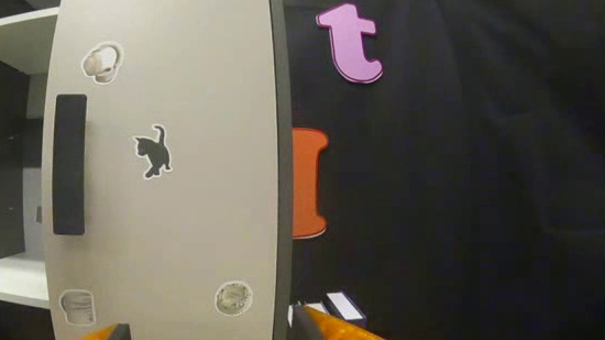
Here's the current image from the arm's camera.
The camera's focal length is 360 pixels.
How far is point (223, 245) from me, looking through this camera?
369 mm
Distance from point (223, 245) to point (118, 132)?
185 mm
how far away is point (118, 132) from the camera in this shot
340 mm
Find the depth of point (441, 24).
1042 mm
